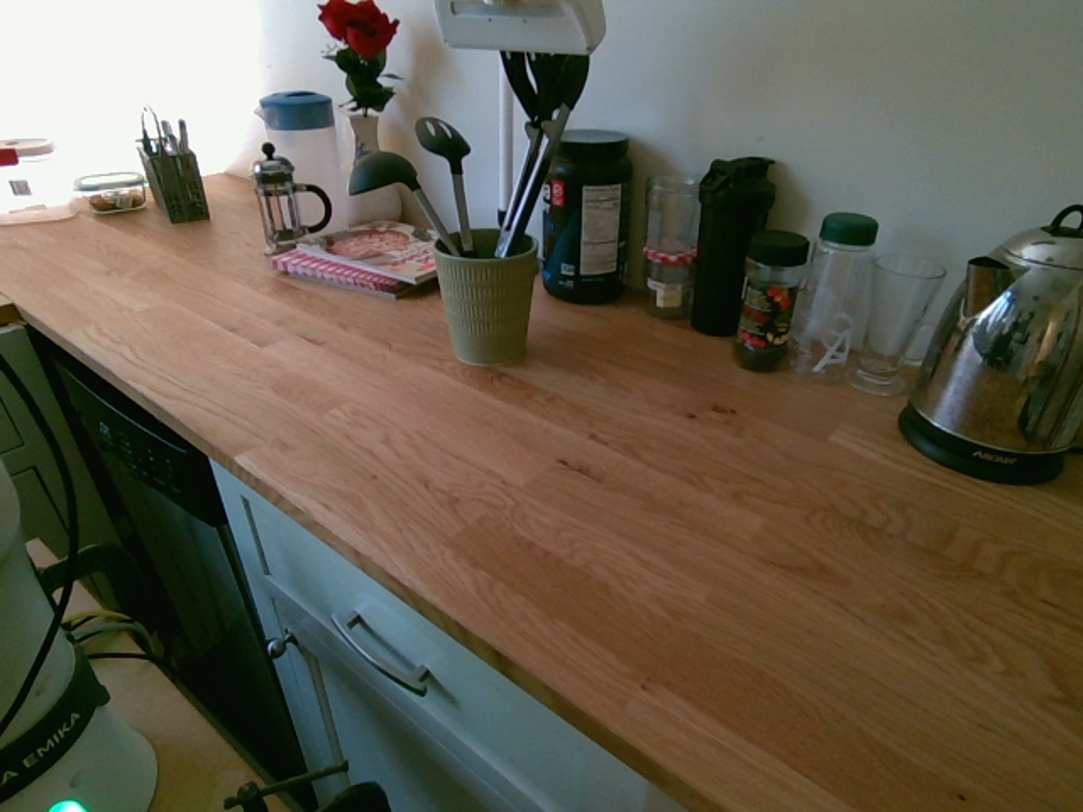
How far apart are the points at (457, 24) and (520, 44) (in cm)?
8.0
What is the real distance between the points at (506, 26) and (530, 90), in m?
0.078
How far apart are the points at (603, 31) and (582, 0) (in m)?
0.047
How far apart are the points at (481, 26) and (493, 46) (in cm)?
2.4
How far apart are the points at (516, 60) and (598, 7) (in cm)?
11.6
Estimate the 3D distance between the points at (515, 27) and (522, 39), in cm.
1.3
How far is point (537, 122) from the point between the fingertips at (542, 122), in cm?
0.8
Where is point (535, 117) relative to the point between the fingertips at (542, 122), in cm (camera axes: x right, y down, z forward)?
-0.8, -0.2, -1.1
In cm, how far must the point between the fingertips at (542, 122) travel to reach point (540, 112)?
2.7
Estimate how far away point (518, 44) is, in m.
0.735
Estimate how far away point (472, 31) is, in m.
0.749
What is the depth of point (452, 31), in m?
0.762
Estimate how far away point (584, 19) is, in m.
0.671
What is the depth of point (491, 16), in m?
0.723
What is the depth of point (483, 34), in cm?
74.6
